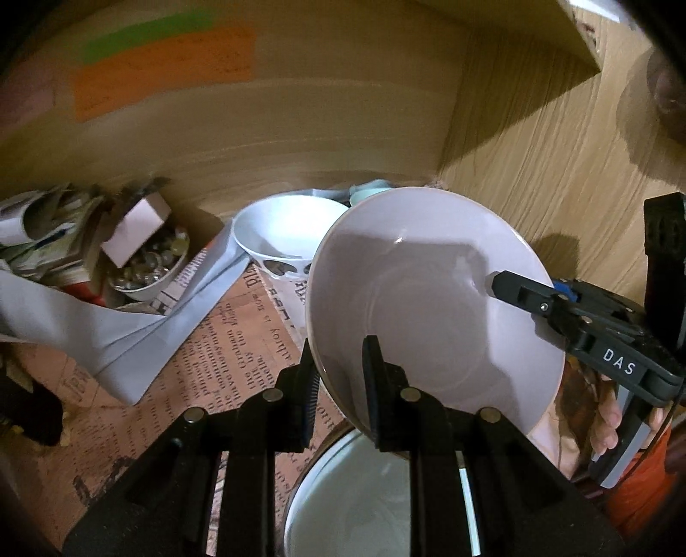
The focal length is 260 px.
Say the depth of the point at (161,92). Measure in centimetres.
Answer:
16.9 cm
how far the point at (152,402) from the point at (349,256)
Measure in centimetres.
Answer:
20.7 cm
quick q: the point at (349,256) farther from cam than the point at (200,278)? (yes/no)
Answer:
No
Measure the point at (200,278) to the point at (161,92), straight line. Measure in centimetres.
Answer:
20.6 cm
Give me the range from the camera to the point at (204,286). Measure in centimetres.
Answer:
25.1 cm
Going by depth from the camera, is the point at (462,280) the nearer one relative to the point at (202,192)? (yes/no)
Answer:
Yes
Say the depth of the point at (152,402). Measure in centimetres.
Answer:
16.3 cm
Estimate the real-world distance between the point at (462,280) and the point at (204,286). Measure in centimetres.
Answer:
24.5 cm
